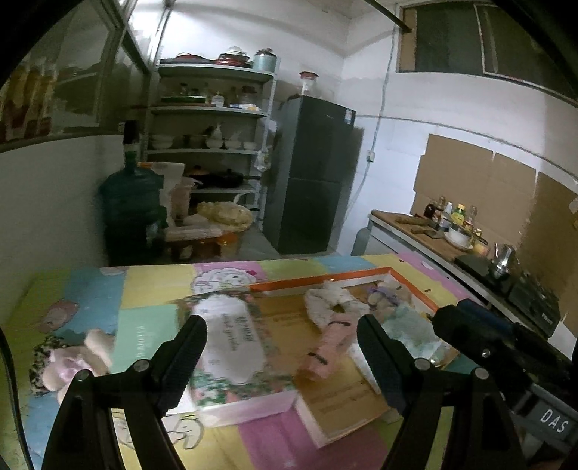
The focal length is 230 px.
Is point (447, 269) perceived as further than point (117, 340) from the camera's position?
Yes

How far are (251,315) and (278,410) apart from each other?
103 mm

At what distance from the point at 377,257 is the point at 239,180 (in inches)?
65.38

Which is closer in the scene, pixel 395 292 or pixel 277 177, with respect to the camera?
pixel 395 292

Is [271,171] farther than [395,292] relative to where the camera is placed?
Yes

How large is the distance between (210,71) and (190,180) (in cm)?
106.1

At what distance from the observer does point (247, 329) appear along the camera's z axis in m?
0.20

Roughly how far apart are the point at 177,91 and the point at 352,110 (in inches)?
61.55

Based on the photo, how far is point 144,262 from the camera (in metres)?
0.83

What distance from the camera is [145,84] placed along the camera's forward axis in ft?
4.47

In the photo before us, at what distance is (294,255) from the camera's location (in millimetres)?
2285

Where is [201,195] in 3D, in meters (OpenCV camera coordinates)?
(-0.753, -0.351, 1.871)

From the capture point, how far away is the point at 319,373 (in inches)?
7.80

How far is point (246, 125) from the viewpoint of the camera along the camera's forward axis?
77.30 inches

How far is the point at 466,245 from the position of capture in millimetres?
956

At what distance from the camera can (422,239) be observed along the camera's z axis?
3.304 feet

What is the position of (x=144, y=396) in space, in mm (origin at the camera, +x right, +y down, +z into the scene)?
(-47, 51, 49)

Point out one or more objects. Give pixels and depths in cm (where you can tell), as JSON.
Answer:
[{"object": "green pack", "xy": [140, 338], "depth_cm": 15.2}, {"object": "floral box", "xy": [229, 350], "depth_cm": 17.5}, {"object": "stove", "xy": [476, 265], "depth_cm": 78.8}, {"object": "pale tissue pack", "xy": [411, 329], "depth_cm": 22.5}, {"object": "water jug", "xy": [130, 204]}, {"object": "dark fridge", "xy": [315, 174], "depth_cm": 197.5}]
